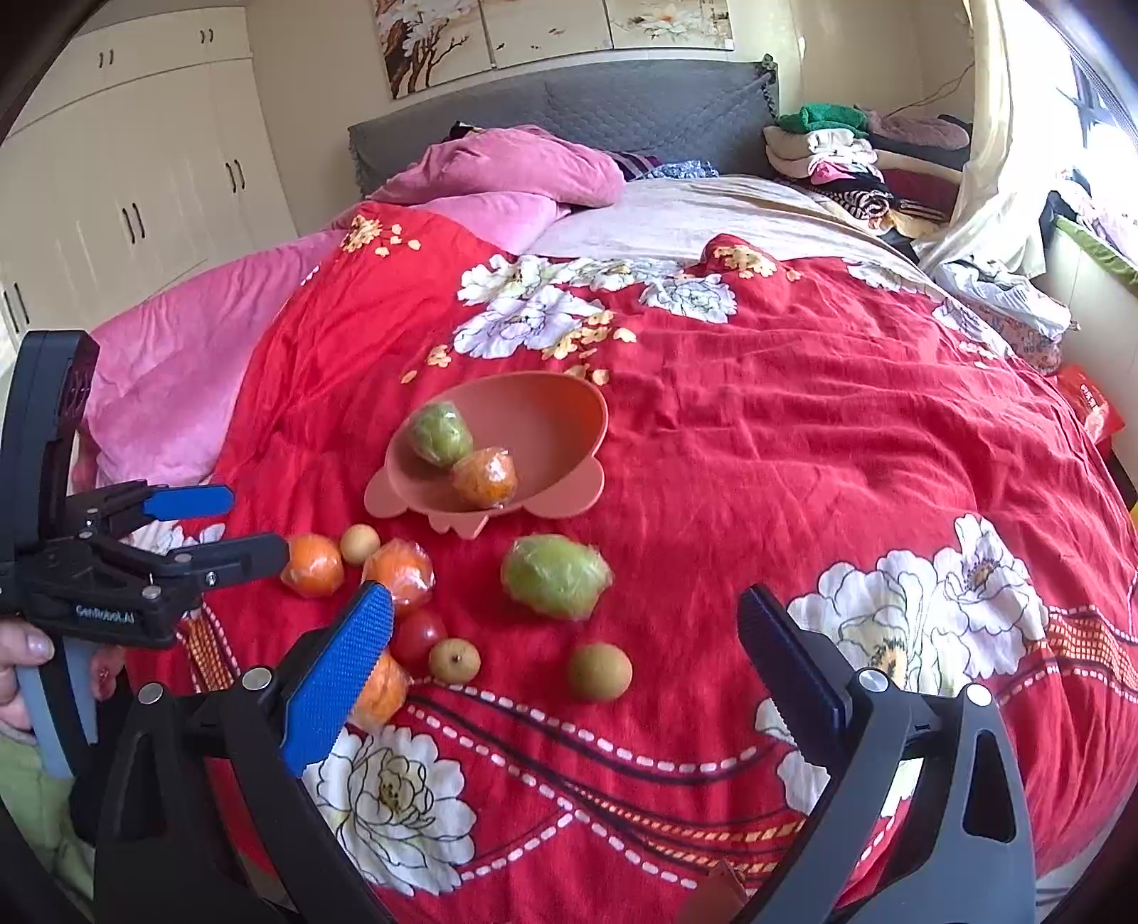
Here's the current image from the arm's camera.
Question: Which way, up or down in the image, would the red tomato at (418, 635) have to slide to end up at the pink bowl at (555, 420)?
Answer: Up.

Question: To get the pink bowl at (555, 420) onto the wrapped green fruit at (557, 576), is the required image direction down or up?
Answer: Down.

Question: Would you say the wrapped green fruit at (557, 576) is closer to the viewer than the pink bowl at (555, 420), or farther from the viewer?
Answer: Closer.

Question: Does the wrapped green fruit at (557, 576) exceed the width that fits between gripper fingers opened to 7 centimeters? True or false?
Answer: False.

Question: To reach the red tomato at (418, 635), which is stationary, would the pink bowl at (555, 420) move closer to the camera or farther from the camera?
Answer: Closer.

